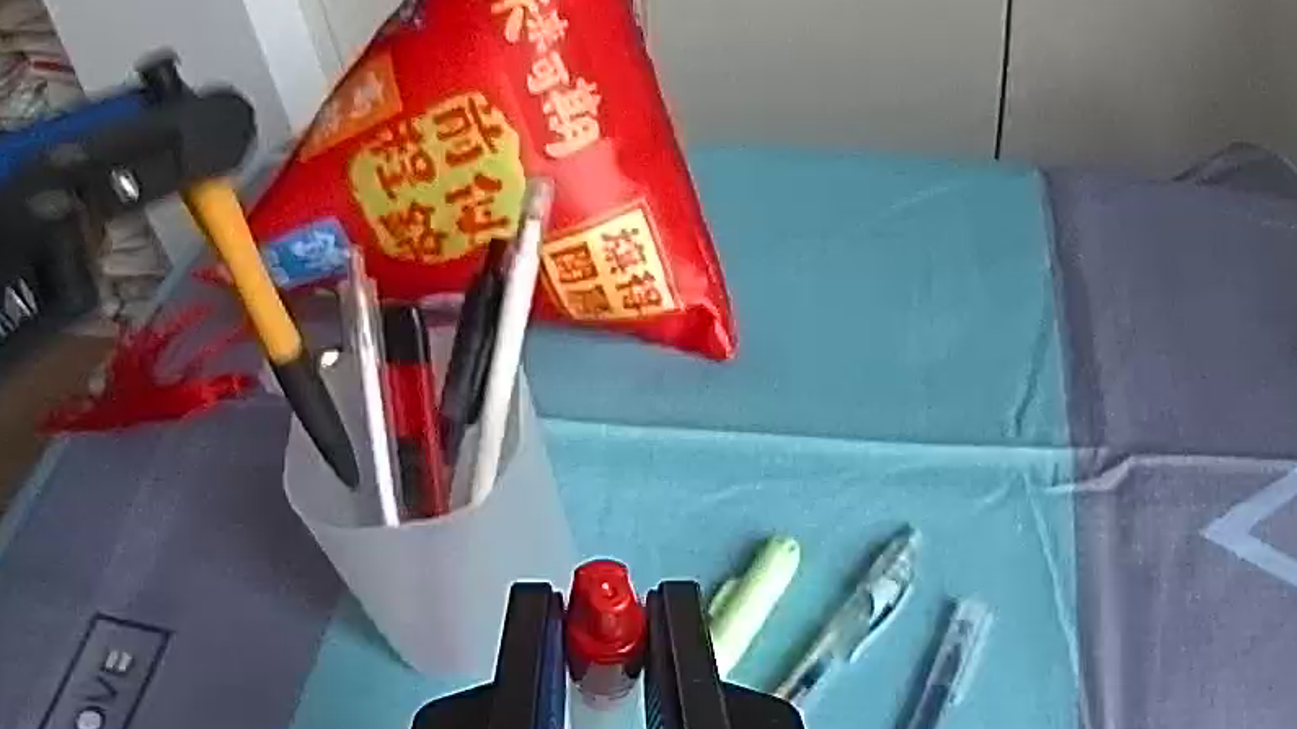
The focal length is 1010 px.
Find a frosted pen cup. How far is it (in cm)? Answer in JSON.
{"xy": [431, 560], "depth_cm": 25.7}
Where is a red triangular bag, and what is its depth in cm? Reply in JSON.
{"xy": [545, 136], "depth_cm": 34.6}
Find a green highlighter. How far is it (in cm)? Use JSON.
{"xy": [752, 584], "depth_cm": 31.3}
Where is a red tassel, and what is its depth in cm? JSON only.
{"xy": [154, 380], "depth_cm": 43.2}
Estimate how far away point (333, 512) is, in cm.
27.6
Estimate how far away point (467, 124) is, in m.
0.343
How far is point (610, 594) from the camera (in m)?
0.118
